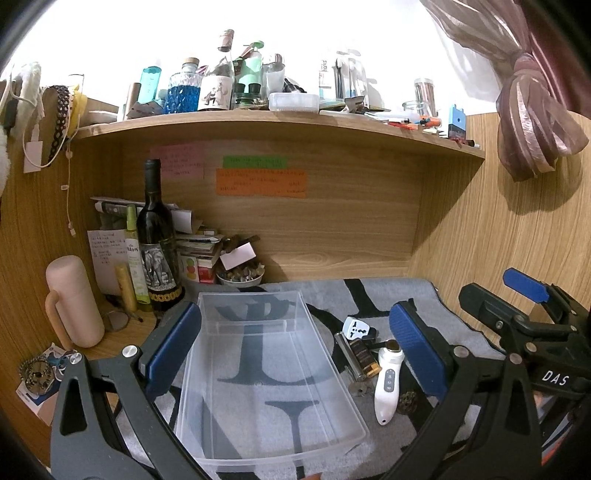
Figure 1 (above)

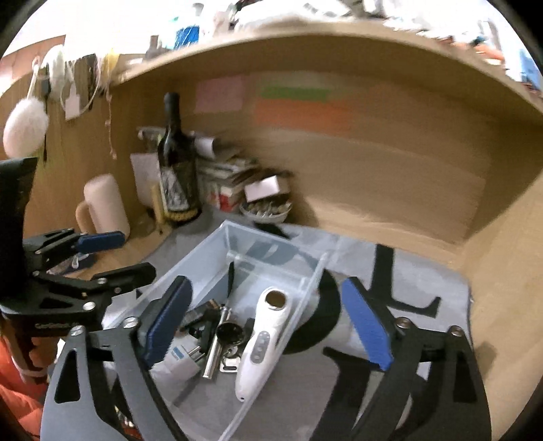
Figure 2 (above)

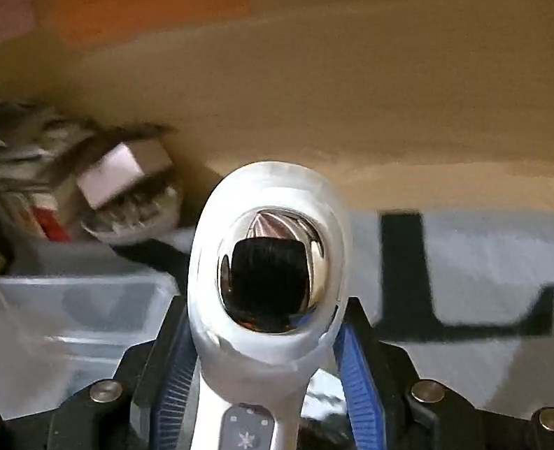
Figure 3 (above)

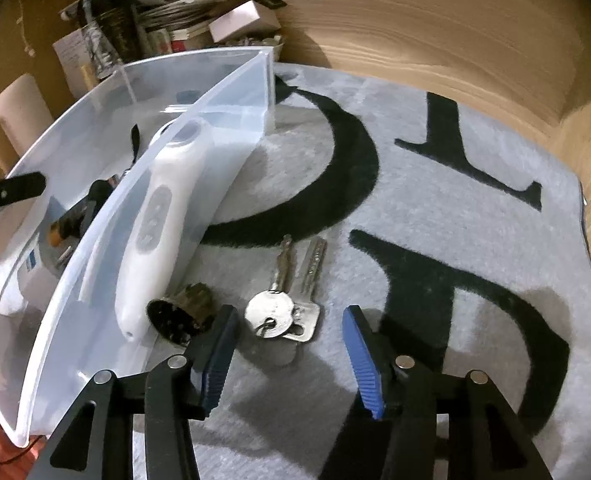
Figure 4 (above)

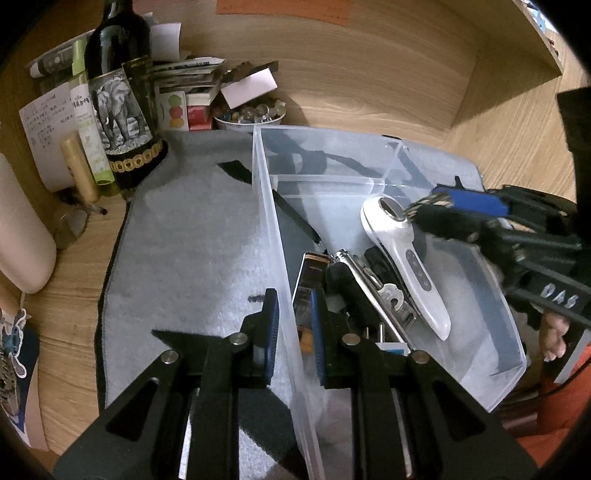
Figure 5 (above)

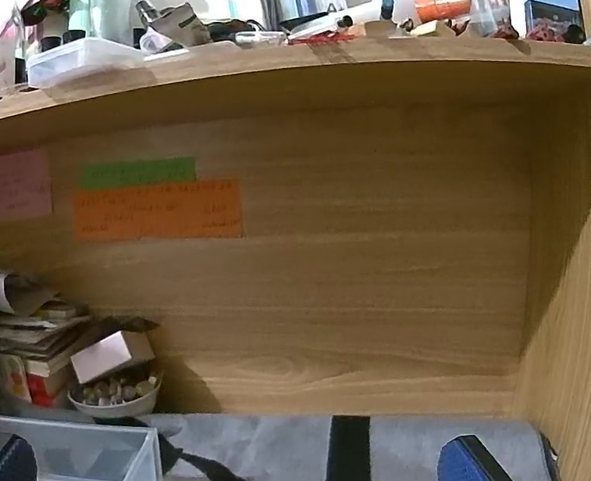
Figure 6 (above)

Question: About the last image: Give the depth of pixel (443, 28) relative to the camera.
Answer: About 277 millimeters.

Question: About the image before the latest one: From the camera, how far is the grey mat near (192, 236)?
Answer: About 194 millimeters.

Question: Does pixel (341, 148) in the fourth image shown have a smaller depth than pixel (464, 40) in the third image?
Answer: Yep.

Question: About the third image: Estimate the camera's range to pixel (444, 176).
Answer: About 444 millimeters.

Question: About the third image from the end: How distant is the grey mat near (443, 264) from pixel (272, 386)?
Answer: About 118 millimeters.

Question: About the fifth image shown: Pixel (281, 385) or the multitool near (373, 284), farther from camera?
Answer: The multitool near (373, 284).

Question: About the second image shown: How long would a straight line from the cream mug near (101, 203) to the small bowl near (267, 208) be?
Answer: About 348 millimeters.

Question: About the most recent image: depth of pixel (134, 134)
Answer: About 522 millimeters.

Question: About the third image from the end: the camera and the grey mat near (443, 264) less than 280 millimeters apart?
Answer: Yep.

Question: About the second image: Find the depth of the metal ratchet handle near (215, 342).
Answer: About 212 millimeters.

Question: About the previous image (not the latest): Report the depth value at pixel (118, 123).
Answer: About 140 millimeters.

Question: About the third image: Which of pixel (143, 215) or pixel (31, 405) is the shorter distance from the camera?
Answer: Pixel (31, 405).

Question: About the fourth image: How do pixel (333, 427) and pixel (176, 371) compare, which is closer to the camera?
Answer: Pixel (176, 371).

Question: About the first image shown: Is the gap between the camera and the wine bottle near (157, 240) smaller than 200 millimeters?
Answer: Nope.

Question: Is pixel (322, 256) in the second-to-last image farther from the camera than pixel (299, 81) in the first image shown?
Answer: Nope.

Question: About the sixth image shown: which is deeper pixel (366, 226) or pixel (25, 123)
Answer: Pixel (366, 226).

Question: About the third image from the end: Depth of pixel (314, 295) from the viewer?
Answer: About 131 millimeters.

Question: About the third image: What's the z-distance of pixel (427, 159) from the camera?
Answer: About 437 millimeters.

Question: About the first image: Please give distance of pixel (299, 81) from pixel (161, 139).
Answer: About 350 millimeters.

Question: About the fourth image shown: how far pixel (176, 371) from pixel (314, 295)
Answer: About 81 millimeters.

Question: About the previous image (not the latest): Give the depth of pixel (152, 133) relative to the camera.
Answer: About 180 millimeters.

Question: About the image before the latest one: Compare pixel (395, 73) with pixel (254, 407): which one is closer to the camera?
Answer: Pixel (254, 407).

